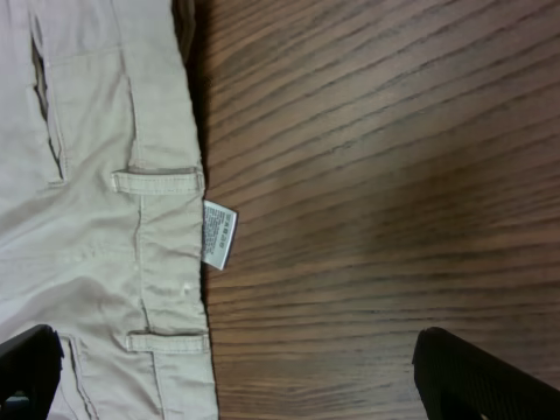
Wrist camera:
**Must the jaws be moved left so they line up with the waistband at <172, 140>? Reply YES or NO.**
YES

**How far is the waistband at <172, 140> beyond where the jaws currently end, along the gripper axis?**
Around 5.4 in

